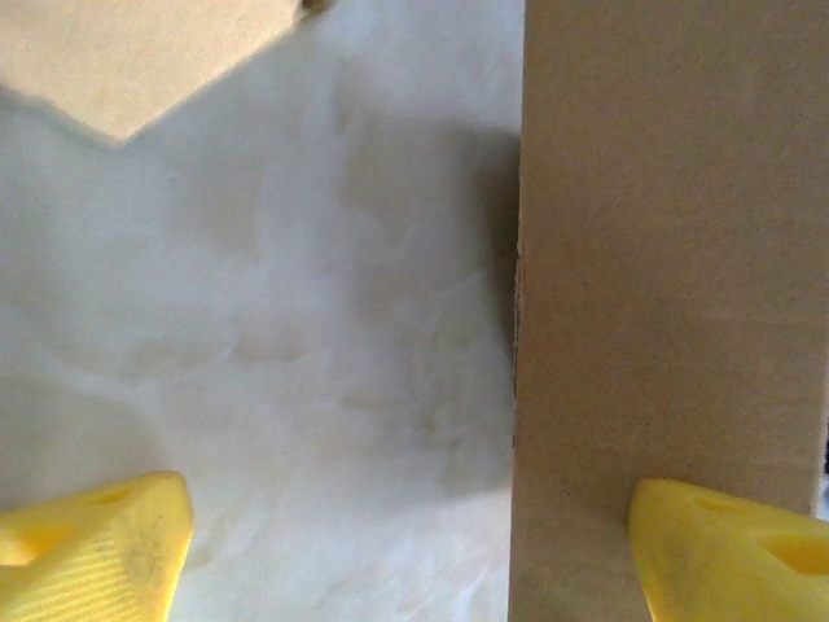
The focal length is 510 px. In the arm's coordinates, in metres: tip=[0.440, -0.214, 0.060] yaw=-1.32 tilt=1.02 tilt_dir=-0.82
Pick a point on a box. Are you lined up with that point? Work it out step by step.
Box: pixel (674, 261)
Where the gripper would land if lowered straight down: (259, 458)
Gap right in the picture ≈ 0.020 m
Gap up in the picture ≈ 0.045 m
Picture right, in the arm's axes = (cos(yaw), sin(yaw)) = (cos(-1.32), sin(-1.32)) = (0.248, -0.969)
Picture up, in the arm's axes = (-sin(yaw), cos(yaw)) = (0.969, 0.248)
Move = gap right · picture right + gap up · picture up = 0.020 · (0.248, -0.969) + 0.045 · (0.969, 0.248) = (0.049, -0.008) m
New position = tip + move = (0.440, -0.214) + (0.049, -0.008) = (0.489, -0.222) m
Length of the move = √(0.049² + (-0.008)²) = 0.050 m
Lined up (within 0.02 m)? 0.050 ≥ 0.02, so no
